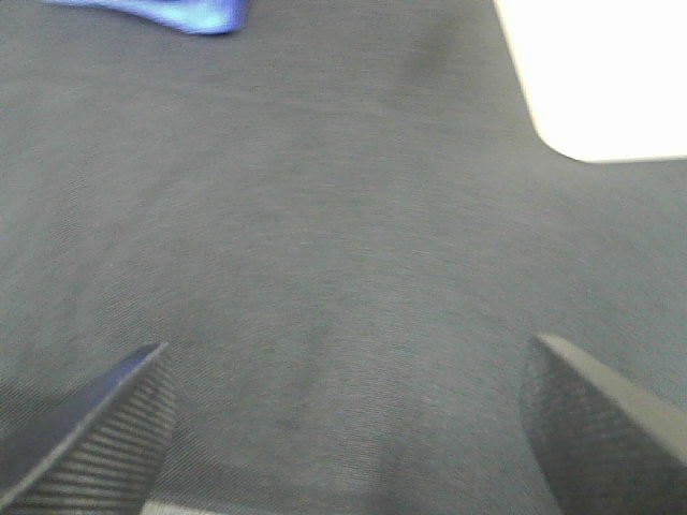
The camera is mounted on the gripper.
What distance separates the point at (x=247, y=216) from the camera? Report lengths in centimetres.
37.2 cm
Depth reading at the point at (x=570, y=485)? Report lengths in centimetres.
10.0 cm
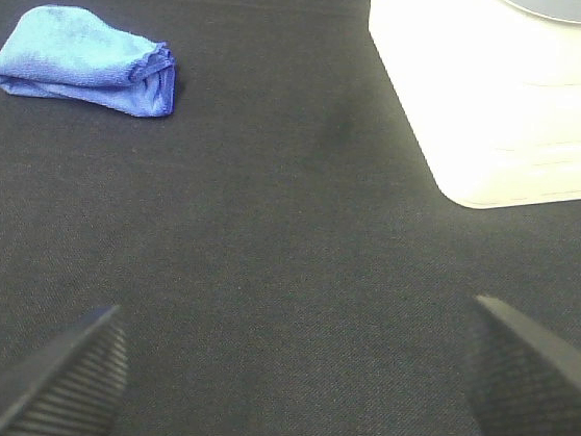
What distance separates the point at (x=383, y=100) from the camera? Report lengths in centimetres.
53.6 cm
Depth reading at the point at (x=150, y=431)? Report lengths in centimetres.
33.1 cm
